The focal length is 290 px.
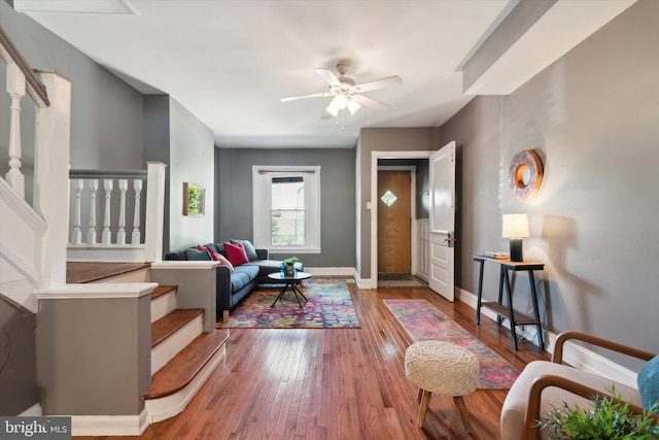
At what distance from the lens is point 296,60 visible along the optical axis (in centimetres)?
289

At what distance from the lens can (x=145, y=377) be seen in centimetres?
171

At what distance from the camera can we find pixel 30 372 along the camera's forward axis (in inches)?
62.2

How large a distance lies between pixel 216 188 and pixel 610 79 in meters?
6.15

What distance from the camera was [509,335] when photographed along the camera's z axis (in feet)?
9.93

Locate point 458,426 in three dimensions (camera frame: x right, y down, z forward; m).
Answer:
(0.76, 1.20, 1.71)

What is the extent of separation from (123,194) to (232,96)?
1.80m

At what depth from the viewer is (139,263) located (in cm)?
276

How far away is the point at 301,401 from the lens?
6.38 ft

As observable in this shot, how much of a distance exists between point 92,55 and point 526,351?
500 centimetres

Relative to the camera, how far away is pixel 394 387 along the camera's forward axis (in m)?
2.11

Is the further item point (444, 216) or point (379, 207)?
point (379, 207)

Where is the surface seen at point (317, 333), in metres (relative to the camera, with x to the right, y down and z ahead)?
(-0.13, 1.21, 3.11)

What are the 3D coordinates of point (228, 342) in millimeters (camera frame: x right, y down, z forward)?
(-1004, 1212, 2891)

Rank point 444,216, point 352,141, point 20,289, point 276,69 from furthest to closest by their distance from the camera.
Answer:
point 352,141, point 444,216, point 276,69, point 20,289

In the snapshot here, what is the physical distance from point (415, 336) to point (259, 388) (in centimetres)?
166

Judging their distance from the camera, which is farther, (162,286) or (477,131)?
(477,131)

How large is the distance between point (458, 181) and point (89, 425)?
4.74 meters

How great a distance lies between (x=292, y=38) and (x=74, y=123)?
7.38 ft

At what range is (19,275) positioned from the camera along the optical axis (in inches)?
60.4

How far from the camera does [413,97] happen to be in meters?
3.80

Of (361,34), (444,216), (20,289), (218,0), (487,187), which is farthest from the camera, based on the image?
(444,216)

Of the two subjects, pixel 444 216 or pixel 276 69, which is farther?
pixel 444 216
